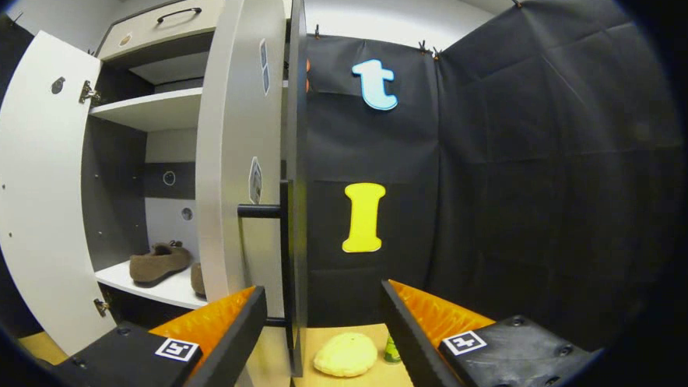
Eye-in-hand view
**Question:** distance the point at (366, 357) and the point at (352, 110)
Answer in centimetres. No need to be exact.
**Answer:** Best guess: 92 centimetres.

**Question:** Depth to the point at (141, 282), please. Answer in centimetres. No need to be exact.
**Answer:** It's roughly 39 centimetres from the lens.

**Question:** What's the z-distance of the point at (212, 12) from the camera? Answer in centimetres. No need to be exact.
**Answer:** 34 centimetres or so.

**Question:** how far away is the point at (366, 357) from the camera in this shot
Answer in centimetres. No need to be exact.
**Answer:** It's 53 centimetres away.

**Question:** Say which is nearer to the lens: the point at (397, 230) or the point at (117, 174).
**Answer:** That's the point at (117, 174).

**Question:** how about the point at (352, 110), is it farther than 210 centimetres from the camera
True or false?
**Answer:** false

**Question:** From this vantage point, how far off is the point at (469, 194)? Answer in centimetres. No need to be exact.
**Answer:** The camera is 78 centimetres from the point at (469, 194).

